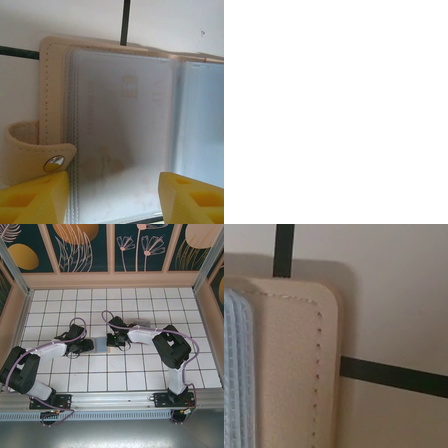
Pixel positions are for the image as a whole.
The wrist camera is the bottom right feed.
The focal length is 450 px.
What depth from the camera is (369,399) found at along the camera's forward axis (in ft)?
0.28

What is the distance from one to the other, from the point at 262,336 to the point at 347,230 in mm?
25

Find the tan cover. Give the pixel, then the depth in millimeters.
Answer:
(288,395), 86 millimeters

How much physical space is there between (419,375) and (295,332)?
2.4 centimetres

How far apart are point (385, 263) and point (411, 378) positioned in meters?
0.02

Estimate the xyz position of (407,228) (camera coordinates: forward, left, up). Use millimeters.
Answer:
(80, -12, 18)

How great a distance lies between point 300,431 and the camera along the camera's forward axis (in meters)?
0.09

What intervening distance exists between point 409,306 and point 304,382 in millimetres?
24

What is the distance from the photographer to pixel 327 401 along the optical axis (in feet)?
0.28

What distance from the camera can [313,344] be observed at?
0.08 meters

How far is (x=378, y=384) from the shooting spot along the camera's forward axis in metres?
0.09

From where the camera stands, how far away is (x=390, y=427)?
8.6 centimetres

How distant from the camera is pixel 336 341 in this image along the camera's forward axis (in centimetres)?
8.3

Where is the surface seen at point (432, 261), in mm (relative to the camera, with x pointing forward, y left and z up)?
(79, -16, 13)

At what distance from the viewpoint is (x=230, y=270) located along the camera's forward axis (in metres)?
0.09
